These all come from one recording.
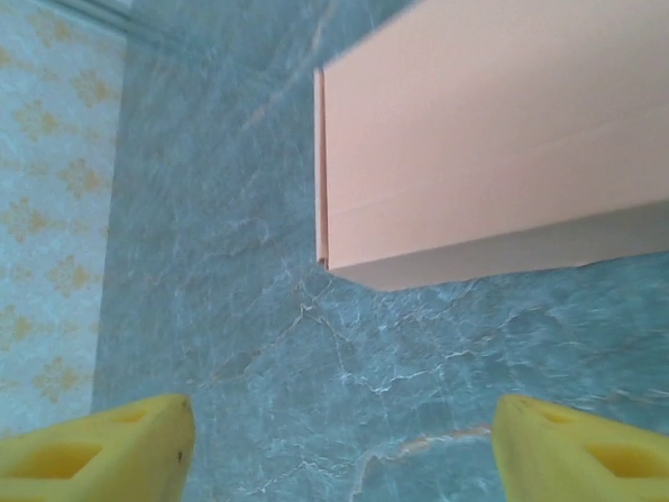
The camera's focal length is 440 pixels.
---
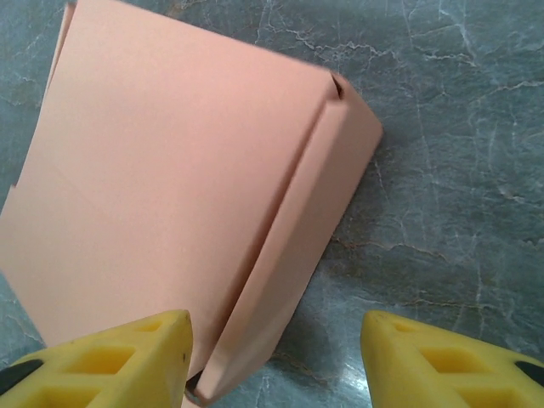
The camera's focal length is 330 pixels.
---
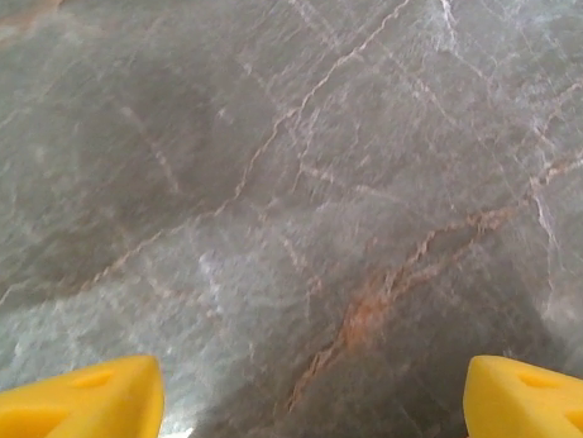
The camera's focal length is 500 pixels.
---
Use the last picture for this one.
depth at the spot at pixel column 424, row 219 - 0.133 m
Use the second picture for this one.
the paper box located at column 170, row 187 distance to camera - 0.116 m
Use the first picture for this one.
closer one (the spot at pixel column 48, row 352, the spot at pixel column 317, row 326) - the spot at pixel column 317, row 326
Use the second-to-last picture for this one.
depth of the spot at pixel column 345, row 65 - 0.124 m
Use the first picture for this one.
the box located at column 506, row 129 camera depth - 0.140 m
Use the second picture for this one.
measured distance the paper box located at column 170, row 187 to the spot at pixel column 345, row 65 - 0.079 m
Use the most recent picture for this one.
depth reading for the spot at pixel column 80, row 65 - 0.103 m
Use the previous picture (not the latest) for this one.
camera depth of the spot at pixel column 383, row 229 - 0.115 m
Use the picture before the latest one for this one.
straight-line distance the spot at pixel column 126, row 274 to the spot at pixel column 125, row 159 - 0.045 m
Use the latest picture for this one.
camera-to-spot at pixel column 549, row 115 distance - 0.137 m
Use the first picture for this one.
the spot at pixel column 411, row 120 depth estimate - 0.171 m
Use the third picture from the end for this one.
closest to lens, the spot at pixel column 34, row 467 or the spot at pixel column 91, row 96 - the spot at pixel column 34, row 467
